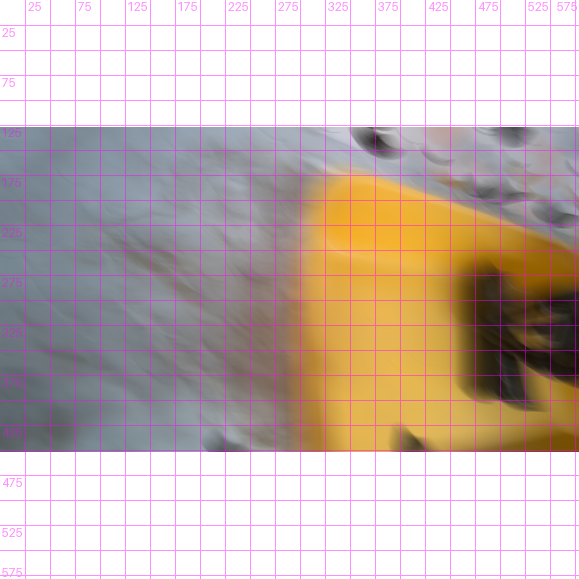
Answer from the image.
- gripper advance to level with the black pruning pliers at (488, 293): 17 cm
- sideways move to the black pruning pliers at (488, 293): Right by 18 cm
